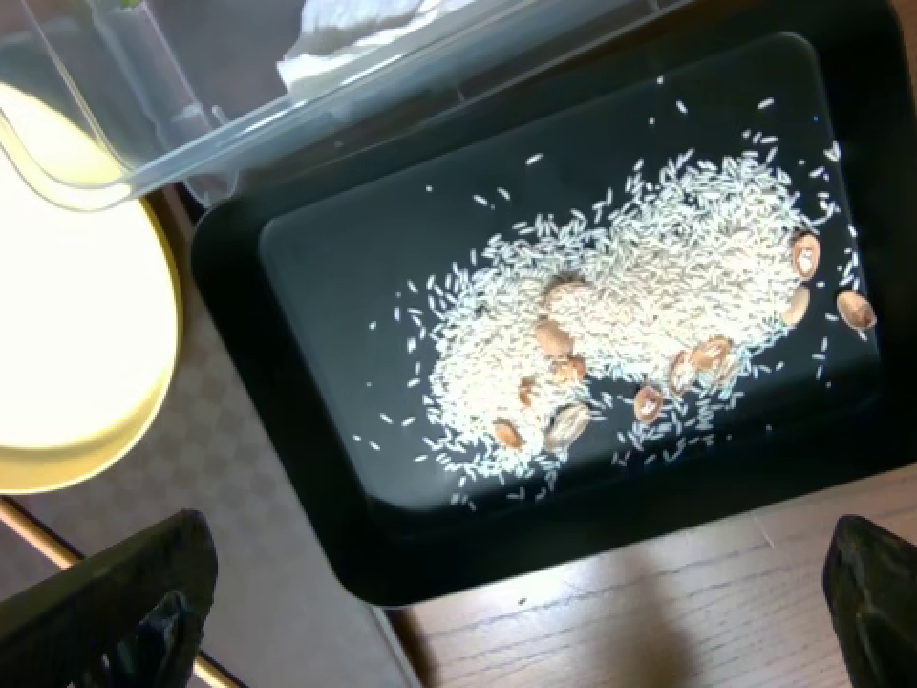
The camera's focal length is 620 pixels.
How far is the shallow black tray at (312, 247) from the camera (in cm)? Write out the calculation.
True size ≈ 20.2 cm
Edges: (527, 85), (654, 533)
Apparent size = √((654 − 527)² + (533 − 85)²) = 466 px
Distance = focal length × true size ÷ apparent size = 620 × 20.2 ÷ 466 = 26.9 cm
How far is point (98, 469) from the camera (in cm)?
28.9
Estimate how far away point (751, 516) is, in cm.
30.4
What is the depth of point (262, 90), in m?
0.26
